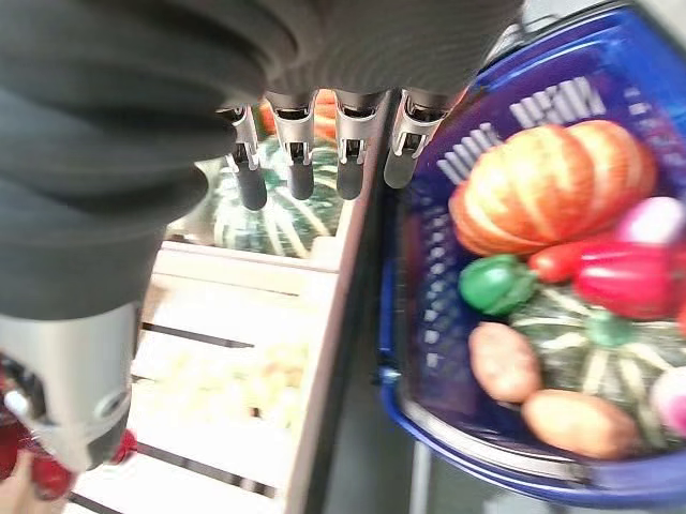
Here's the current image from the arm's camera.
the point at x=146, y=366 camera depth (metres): 0.48
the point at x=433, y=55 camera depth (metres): 0.08
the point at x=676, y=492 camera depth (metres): 0.19
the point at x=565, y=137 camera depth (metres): 0.38
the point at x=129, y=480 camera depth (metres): 0.42
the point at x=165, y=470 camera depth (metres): 0.42
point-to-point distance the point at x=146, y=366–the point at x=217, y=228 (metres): 0.22
